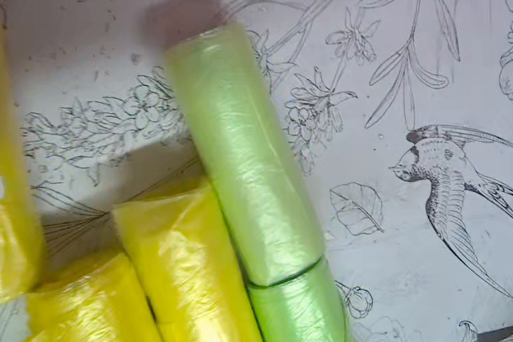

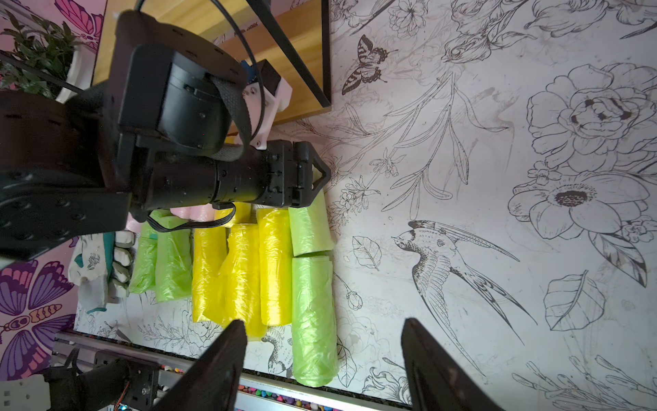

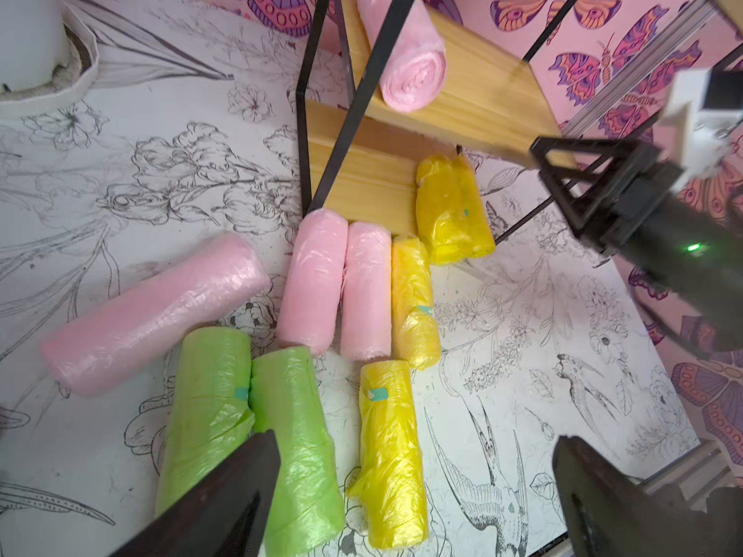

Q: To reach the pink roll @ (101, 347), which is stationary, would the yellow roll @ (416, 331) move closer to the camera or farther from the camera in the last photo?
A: Closer.
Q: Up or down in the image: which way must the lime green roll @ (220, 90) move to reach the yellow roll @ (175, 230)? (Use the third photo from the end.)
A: Down.
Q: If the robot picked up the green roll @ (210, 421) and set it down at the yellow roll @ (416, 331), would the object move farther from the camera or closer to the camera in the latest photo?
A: Farther.
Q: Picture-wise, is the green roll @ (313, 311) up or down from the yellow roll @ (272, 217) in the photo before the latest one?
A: Down.
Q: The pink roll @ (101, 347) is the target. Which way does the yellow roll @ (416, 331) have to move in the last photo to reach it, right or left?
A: Left.
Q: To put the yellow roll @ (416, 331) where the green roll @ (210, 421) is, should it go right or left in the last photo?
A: Left.
